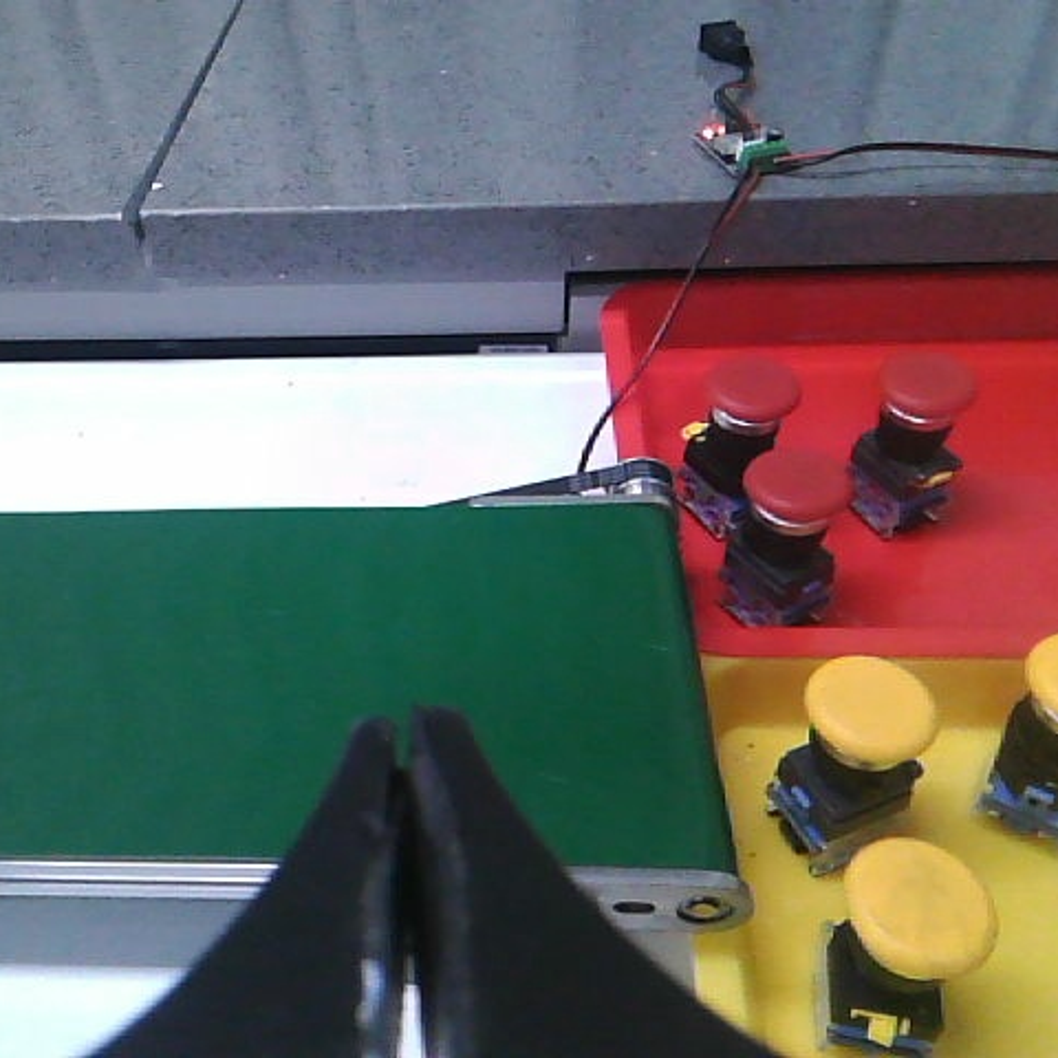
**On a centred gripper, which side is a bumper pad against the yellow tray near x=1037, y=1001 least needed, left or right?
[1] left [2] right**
[1] left

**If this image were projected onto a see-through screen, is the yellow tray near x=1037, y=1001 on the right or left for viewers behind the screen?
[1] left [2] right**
[1] left

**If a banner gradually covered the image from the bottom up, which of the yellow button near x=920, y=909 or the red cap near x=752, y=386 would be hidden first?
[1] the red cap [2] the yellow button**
[2] the yellow button

